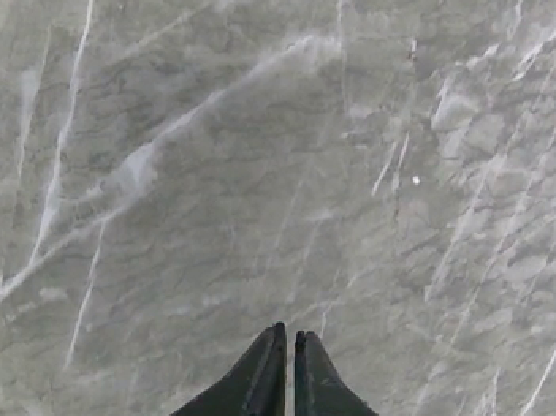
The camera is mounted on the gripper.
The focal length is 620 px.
Q1. Camera-to-spot at pixel (352, 3) range?
(a) 527 mm
(b) 247 mm
A1. b

Q2. How far into the scene is the spot at pixel (100, 76), counting from the camera?
(a) 218 mm
(b) 889 mm
(c) 440 mm
A2. a

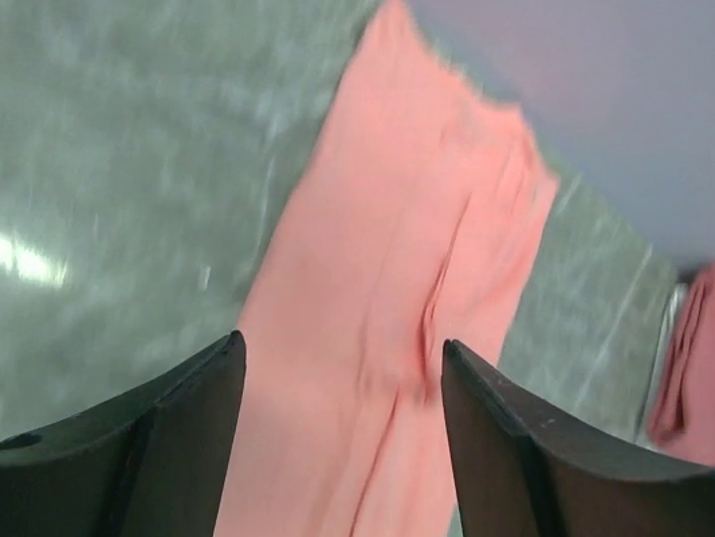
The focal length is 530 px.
Q3. Camera-to-spot at pixel (14, 290) range?
(a) 578 mm
(b) 281 mm
(c) 196 mm
(d) 403 mm
A3. b

Q4. How far into the scene is the spot at pixel (643, 400), counting from the camera?
(a) 905 mm
(b) 591 mm
A4. b

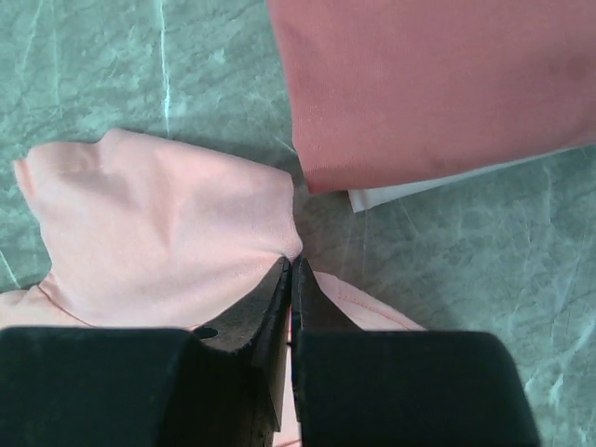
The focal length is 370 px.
Q5. Camera-to-spot at pixel (150, 240) range?
(a) 139 mm
(b) 223 mm
A5. b

Q6. How far into the scene is the spot at pixel (576, 95), counting from the camera?
(a) 149 mm
(b) 76 mm
A6. a

